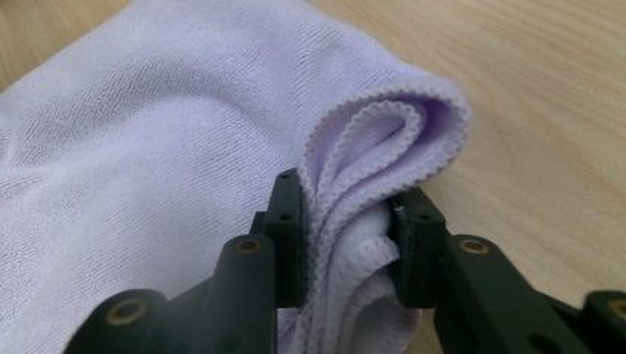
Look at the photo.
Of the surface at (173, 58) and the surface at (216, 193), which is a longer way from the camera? the surface at (173, 58)
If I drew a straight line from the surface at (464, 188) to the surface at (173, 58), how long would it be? about 140 mm
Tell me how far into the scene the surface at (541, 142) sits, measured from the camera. about 113 mm
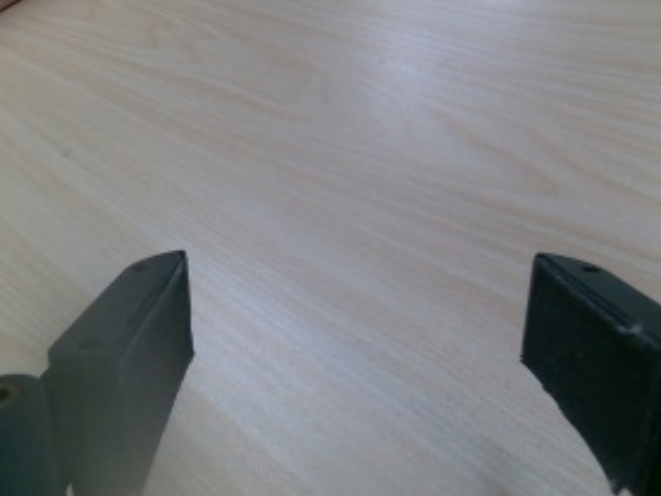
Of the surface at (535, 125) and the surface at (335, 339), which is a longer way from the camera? the surface at (535, 125)
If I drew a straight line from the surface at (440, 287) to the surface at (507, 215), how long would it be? about 39 mm
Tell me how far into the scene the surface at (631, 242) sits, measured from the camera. about 172 mm
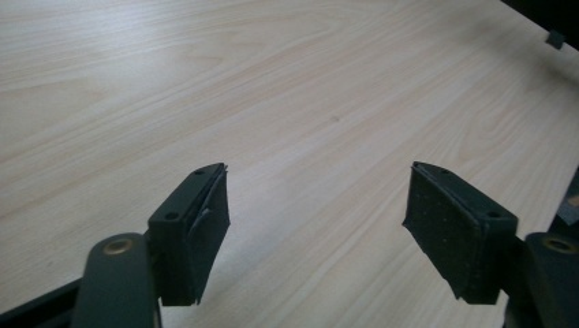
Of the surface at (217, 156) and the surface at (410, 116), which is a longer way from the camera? the surface at (410, 116)
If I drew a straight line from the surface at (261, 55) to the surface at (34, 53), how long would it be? about 144 mm
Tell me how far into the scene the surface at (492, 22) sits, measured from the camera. about 370 mm
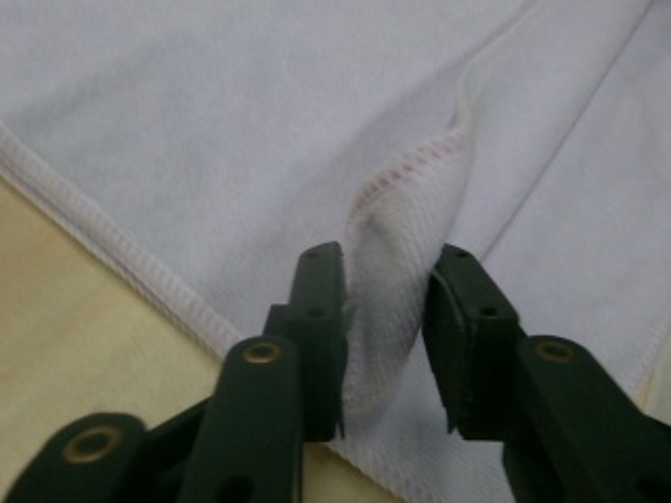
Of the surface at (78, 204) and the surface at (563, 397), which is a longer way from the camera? the surface at (78, 204)
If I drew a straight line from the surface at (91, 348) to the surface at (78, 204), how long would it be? about 42 mm
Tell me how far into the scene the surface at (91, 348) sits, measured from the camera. about 111 mm
